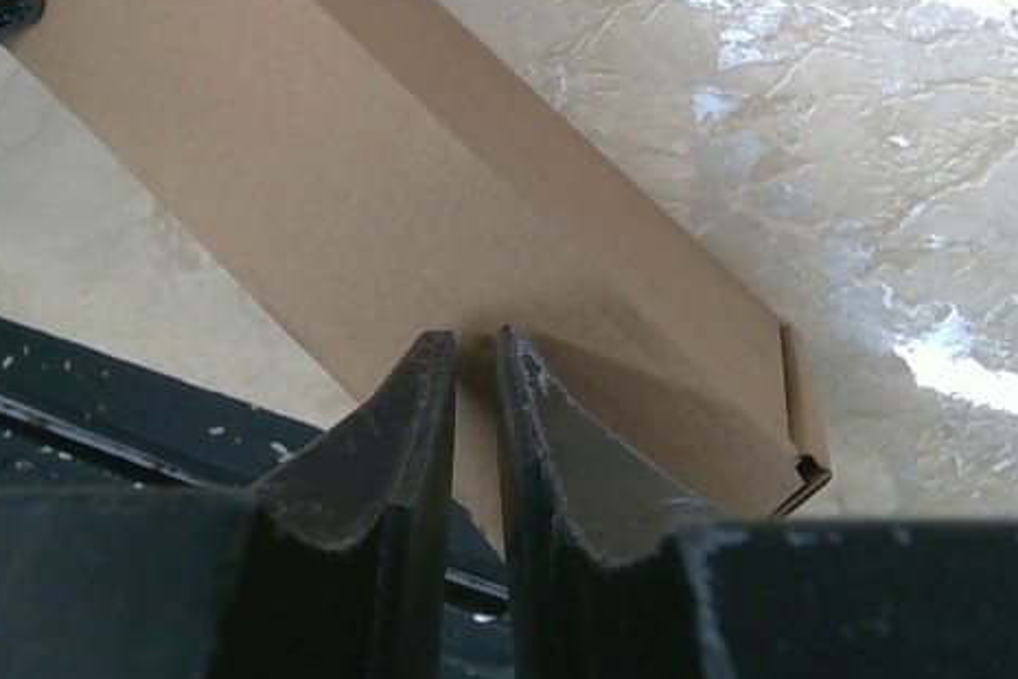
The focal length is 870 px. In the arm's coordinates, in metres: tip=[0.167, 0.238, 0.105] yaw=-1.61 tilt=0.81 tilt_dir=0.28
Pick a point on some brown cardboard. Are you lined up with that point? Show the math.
Brown cardboard: at (357, 158)
Spot straight below the gripper: (477, 347)
Gap right in the image ~ -0.022 m
Gap up in the image ~ 0.032 m
Image right, in the arm's axes = (cos(yaw), sin(yaw)) = (cos(-1.61), sin(-1.61)) = (-0.039, -0.999)
Image up, in the arm's axes = (-sin(yaw), cos(yaw)) = (0.999, -0.039)
Move = gap right * image right + gap up * image up = -0.022 * (-0.039, -0.999) + 0.032 * (0.999, -0.039) = (0.033, 0.021) m
Target = tip + move = (0.167, 0.238) + (0.033, 0.021) = (0.200, 0.259) m
Length of the move = sqrt(0.033**2 + 0.021**2) = 0.039 m
Lined up (within 0.02 m)? 0.039 >= 0.02, so no
